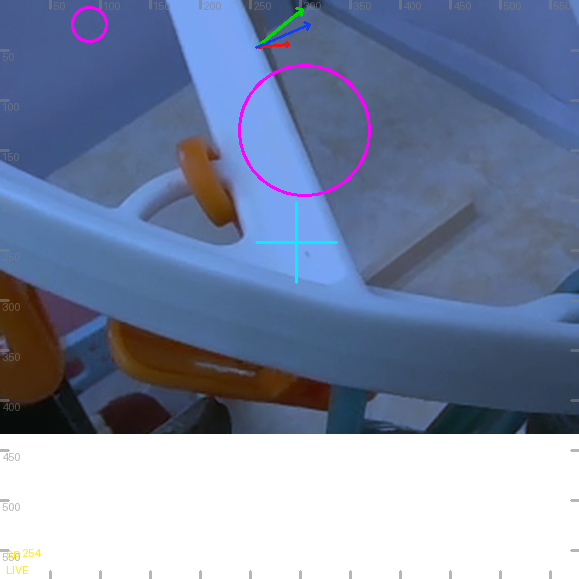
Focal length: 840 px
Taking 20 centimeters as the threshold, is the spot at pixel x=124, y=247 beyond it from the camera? Nope.
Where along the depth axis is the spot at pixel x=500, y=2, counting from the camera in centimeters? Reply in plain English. The z-distance from the camera to the spot at pixel x=500, y=2 is 76.5 centimeters.
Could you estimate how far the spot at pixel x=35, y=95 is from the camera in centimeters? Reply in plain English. The camera sees the spot at pixel x=35, y=95 at a depth of 90.5 centimeters.
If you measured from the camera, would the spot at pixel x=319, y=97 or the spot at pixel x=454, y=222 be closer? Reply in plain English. Of the spot at pixel x=319, y=97 and the spot at pixel x=454, y=222, the one in front from the camera's view is the spot at pixel x=454, y=222.
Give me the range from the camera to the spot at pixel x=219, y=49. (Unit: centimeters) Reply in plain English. Along the camera's viewing axis, the spot at pixel x=219, y=49 is 12.9 centimeters out.
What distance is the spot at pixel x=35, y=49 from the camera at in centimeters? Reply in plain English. Looking through the camera, the spot at pixel x=35, y=49 is about 88.0 centimeters away.
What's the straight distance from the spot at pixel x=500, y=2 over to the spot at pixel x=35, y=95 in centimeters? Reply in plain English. Taking depth into account, the spot at pixel x=500, y=2 and the spot at pixel x=35, y=95 are 47.5 centimeters apart.
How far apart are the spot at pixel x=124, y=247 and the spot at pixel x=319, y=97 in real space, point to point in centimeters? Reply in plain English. The direct distance between the spot at pixel x=124, y=247 and the spot at pixel x=319, y=97 works out to 78.2 centimeters.
